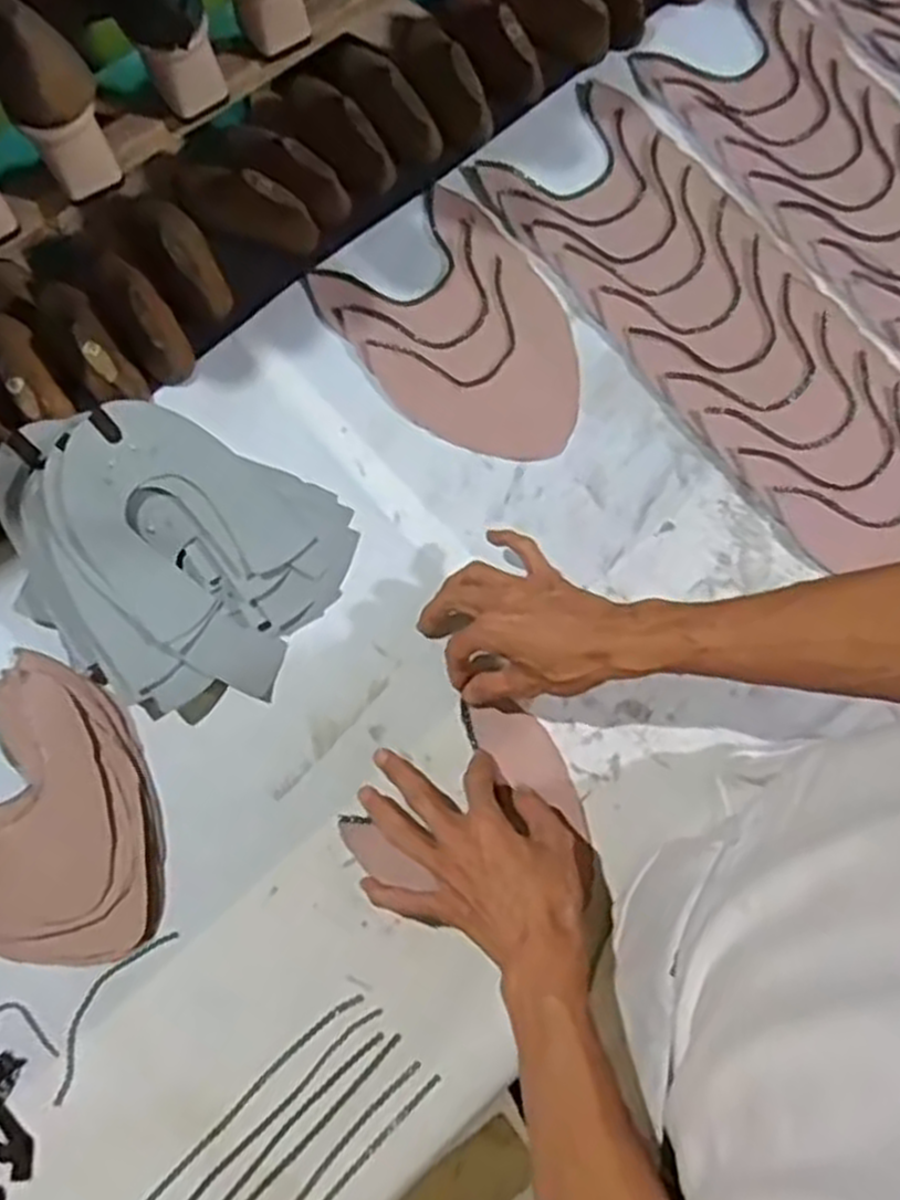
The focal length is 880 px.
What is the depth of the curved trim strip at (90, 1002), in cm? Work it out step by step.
Opposite edges: (173, 932), (53, 1104)
Actual span: about 14.8 cm
Span in the image = sqrt((173 - 53)^2 + (1104 - 932)^2) = 210 px
Distance from the camera = focal length * actual span / span in the image = 880 * 14.8 / 210 = 62.0 cm
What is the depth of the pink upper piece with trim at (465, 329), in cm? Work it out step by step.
Opposite edges: (310, 274), (563, 448)
Actual span: about 25.9 cm
Span in the image = sqrt((563 - 310)^2 + (448 - 274)^2) = 307 px
Distance from the camera = focal length * actual span / span in the image = 880 * 25.9 / 307 = 74.2 cm
